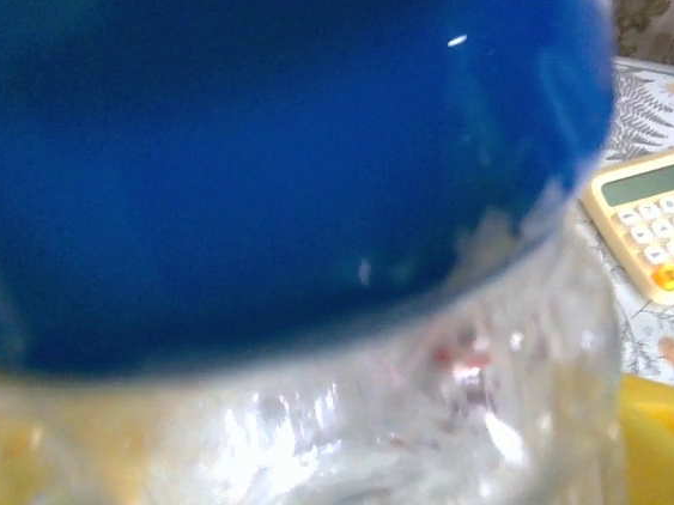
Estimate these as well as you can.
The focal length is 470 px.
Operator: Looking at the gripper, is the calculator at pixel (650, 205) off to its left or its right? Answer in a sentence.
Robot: Relative to my fingers, the calculator at pixel (650, 205) is on my right.
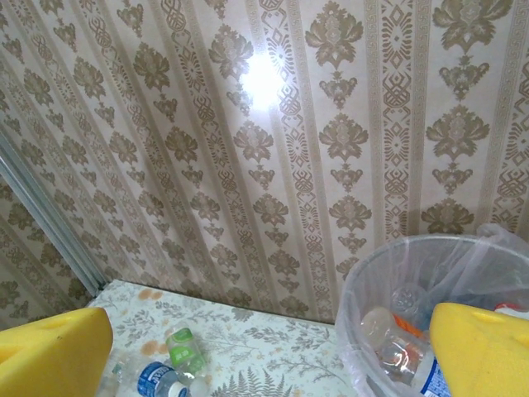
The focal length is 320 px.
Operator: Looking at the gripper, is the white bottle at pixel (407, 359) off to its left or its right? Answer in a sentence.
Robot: Relative to my fingers, the white bottle at pixel (407, 359) is on my right.
